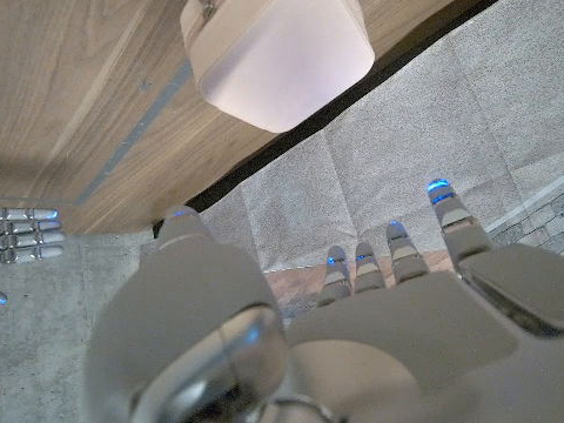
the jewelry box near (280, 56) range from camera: 155 mm
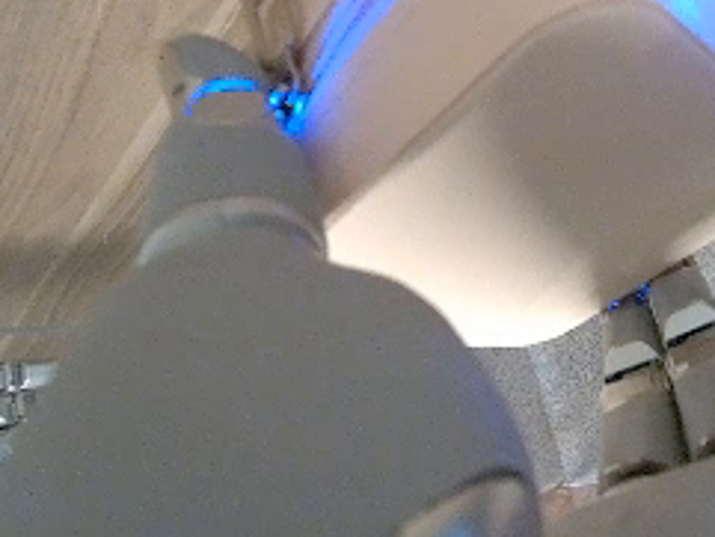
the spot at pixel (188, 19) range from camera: 366 mm
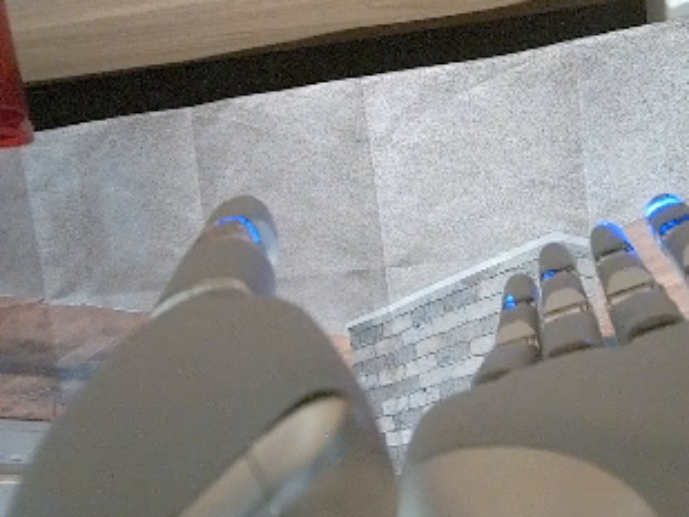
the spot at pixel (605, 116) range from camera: 448 mm
